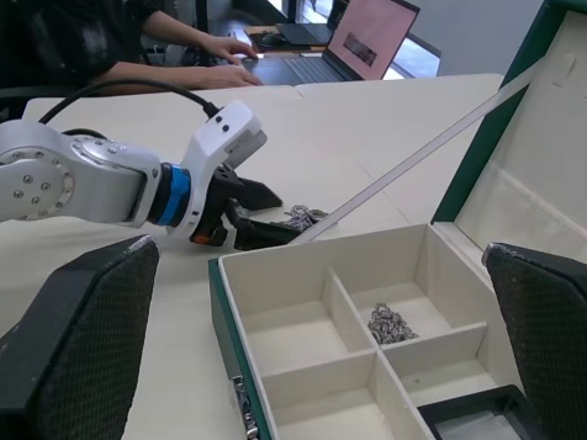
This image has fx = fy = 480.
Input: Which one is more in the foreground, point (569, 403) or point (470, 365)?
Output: point (569, 403)
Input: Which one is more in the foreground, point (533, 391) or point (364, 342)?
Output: point (533, 391)
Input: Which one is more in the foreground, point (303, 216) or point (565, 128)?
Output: point (565, 128)
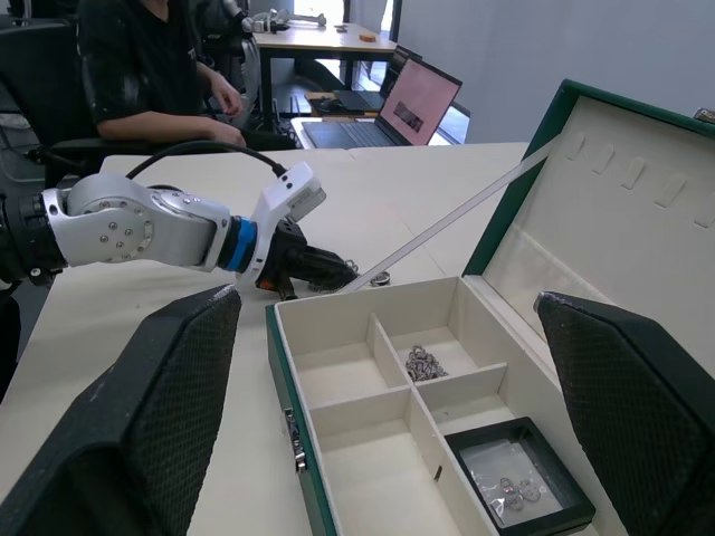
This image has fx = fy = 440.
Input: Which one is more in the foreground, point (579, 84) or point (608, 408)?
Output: point (608, 408)
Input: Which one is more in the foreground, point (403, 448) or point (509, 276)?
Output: point (403, 448)
